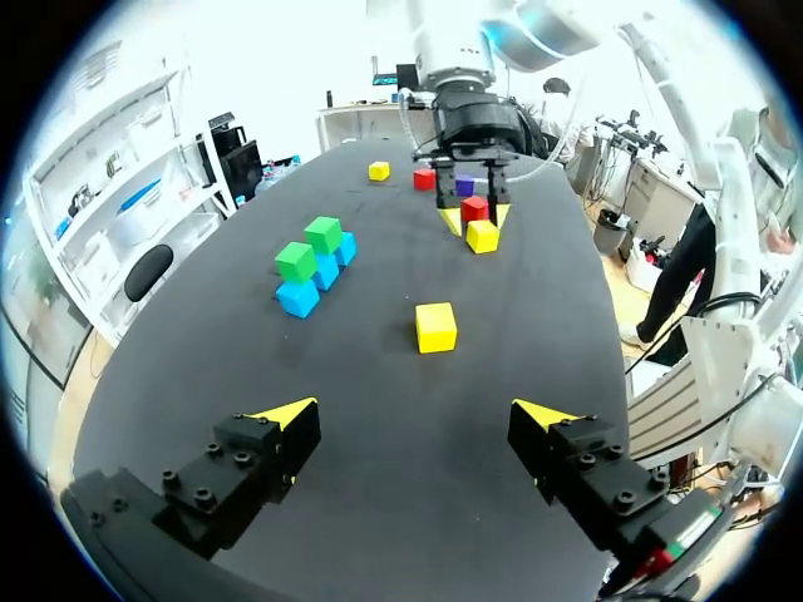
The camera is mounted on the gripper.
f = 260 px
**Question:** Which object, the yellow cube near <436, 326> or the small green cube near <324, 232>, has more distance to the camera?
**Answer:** The small green cube.

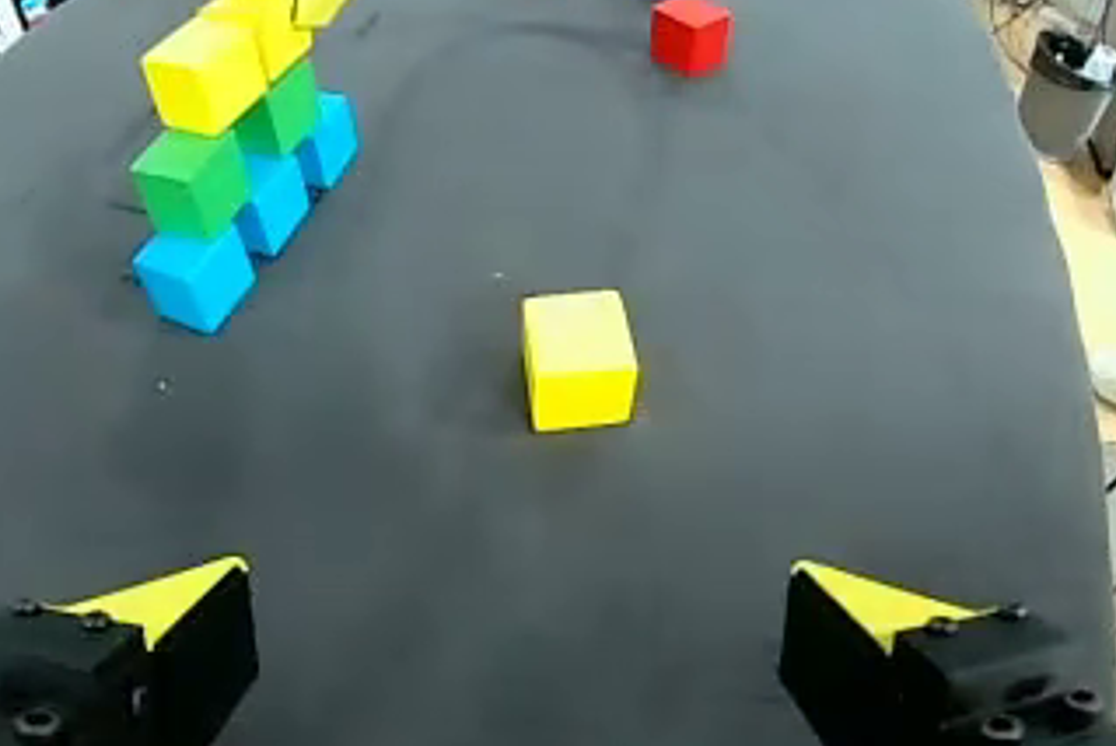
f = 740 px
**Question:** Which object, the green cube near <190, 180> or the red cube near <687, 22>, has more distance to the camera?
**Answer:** The red cube.

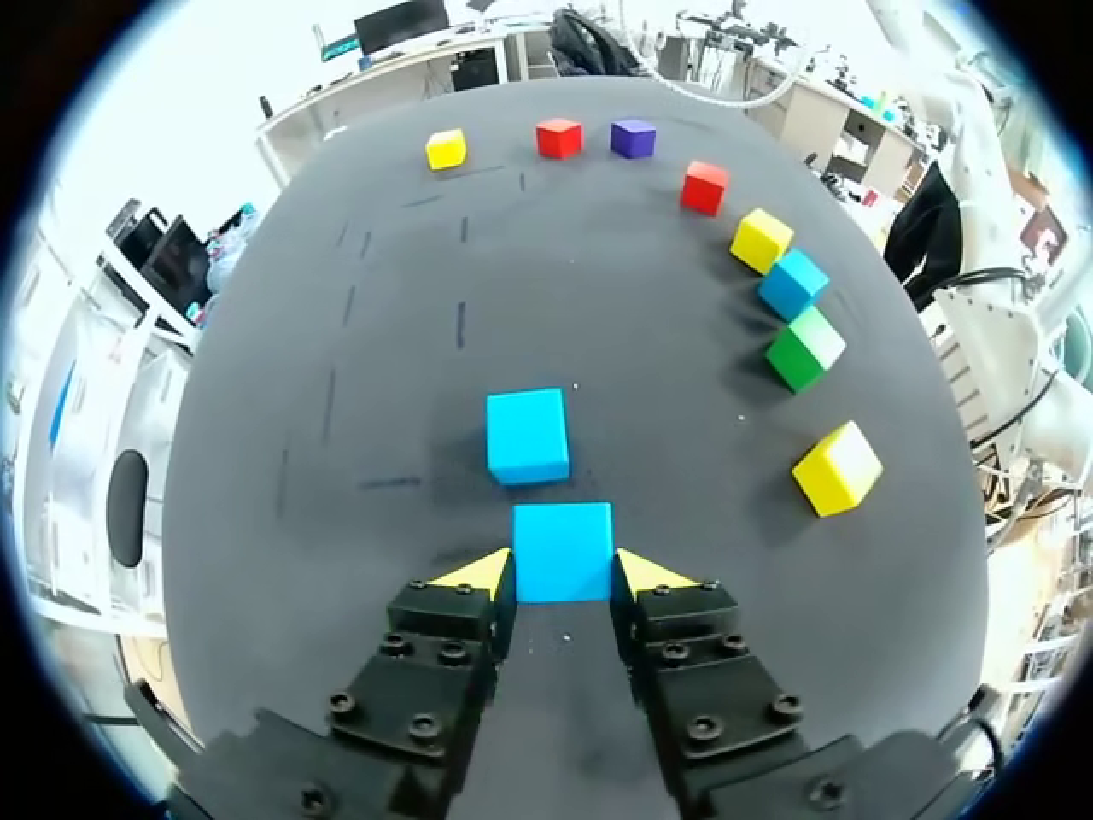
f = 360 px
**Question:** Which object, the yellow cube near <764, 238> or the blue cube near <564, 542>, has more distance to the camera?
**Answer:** The yellow cube.

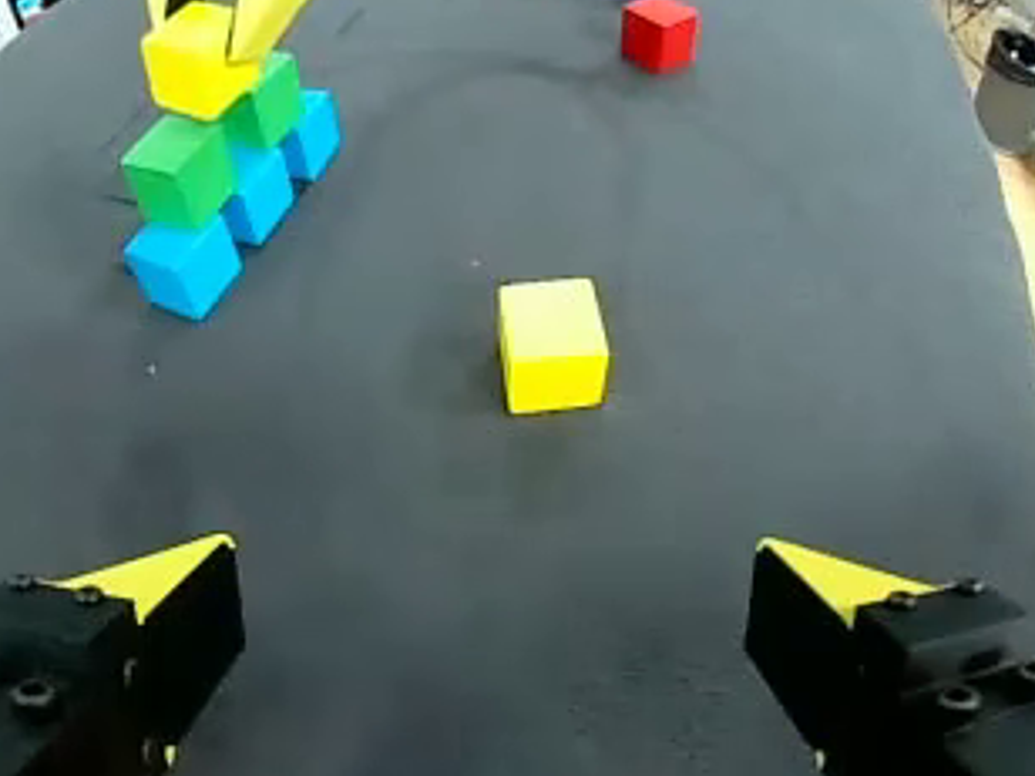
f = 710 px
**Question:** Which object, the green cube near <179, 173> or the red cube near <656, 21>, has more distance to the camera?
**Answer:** The red cube.

